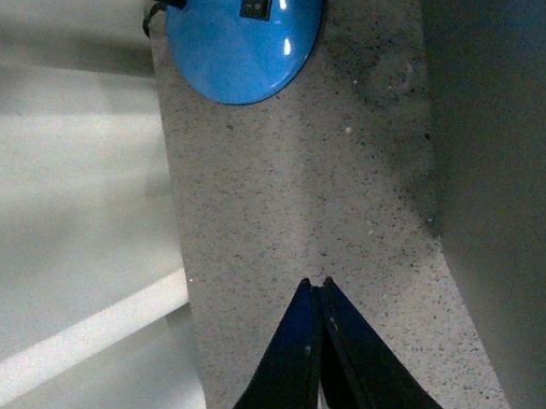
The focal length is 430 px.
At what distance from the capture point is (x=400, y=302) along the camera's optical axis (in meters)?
0.31

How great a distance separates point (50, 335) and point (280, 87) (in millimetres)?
236

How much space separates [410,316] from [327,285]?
0.23 m

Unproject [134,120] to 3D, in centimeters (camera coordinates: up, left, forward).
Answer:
(7.2, 11.9, 36.7)

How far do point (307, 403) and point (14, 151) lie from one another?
302 millimetres

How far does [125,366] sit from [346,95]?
0.29 metres

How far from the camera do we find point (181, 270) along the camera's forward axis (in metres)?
0.41

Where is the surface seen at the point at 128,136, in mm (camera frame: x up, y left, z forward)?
(60, 126, 374)

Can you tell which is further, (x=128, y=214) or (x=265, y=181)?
(x=128, y=214)

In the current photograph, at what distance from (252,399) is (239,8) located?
0.29 m

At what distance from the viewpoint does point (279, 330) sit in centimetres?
7.9

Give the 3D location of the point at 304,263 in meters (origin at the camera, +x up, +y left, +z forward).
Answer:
(-0.047, -0.025, 0.342)

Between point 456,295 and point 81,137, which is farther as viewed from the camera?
point 81,137

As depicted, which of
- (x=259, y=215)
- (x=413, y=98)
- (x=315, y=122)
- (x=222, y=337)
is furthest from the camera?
(x=222, y=337)

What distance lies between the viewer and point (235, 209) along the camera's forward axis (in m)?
0.37

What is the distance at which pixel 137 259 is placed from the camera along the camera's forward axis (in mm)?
375

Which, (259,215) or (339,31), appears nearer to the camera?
(339,31)

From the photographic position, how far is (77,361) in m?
0.31

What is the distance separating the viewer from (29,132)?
0.29 m

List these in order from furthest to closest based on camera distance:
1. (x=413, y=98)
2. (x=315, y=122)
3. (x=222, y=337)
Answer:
(x=222, y=337)
(x=315, y=122)
(x=413, y=98)

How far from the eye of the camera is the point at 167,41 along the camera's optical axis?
35.9 centimetres

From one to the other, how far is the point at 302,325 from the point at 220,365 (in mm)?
359

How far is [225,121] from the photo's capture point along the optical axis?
1.177 feet
